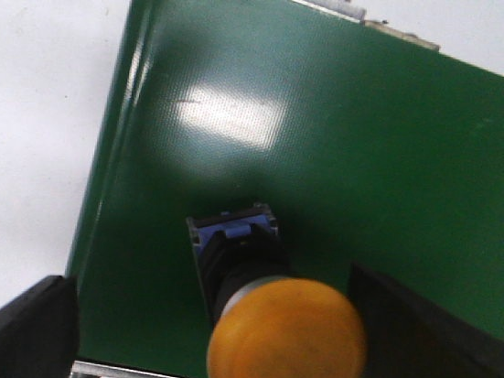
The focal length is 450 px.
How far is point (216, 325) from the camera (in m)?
0.109
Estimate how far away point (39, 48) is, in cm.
21.5
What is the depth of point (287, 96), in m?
0.163
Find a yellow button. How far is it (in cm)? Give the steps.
Position in the image: (287, 351)
Edges: (208, 354), (365, 354)
Span in the image = 365 - 208 = 157 px
Real span ≈ 3.6 cm
Depth = focal length * real span / span in the image = 450 * 3.6 / 157 = 10.3 cm
